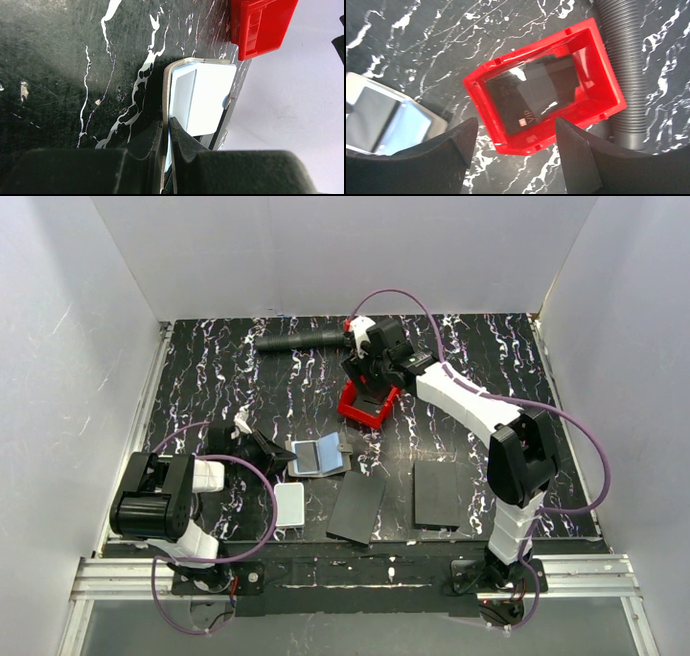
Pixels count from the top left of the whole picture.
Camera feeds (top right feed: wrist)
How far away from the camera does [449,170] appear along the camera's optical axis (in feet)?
0.274

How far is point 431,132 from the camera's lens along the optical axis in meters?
0.275

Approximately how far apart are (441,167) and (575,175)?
0.067 metres

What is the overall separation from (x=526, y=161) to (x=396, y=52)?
0.267m

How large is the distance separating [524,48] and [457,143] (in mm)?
140

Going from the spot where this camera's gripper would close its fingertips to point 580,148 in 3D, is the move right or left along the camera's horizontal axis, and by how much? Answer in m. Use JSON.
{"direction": "right", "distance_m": 0.032}

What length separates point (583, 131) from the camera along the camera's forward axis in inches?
4.11

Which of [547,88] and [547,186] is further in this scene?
[547,186]

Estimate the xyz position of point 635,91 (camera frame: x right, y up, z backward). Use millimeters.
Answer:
(171, 11, -255)

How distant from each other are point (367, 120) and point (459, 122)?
0.127 metres

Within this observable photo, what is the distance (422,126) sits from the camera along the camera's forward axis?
243 mm

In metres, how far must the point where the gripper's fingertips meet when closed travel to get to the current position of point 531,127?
0.128

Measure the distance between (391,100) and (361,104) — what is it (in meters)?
0.042

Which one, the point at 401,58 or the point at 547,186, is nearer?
the point at 401,58

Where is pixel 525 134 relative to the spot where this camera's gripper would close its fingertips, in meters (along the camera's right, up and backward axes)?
(0.013, -0.033, -0.108)

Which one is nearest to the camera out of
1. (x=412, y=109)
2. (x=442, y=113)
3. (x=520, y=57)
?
(x=520, y=57)

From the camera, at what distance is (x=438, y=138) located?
96mm

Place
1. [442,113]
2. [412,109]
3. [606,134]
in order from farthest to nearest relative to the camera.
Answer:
[606,134] → [442,113] → [412,109]

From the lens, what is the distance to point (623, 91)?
263mm

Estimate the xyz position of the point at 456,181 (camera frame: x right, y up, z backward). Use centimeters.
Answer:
(-3.3, -4.4, -9.3)

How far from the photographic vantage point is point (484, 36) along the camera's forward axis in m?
0.271

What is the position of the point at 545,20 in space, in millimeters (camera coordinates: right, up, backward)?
(43, 124, -277)

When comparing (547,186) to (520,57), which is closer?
(520,57)

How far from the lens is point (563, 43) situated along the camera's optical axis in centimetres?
26.0

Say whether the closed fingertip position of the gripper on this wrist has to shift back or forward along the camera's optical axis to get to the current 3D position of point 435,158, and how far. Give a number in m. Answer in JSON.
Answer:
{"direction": "back", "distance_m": 0.078}

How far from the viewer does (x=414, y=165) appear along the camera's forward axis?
5.6 cm

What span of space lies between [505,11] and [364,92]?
9.42 inches
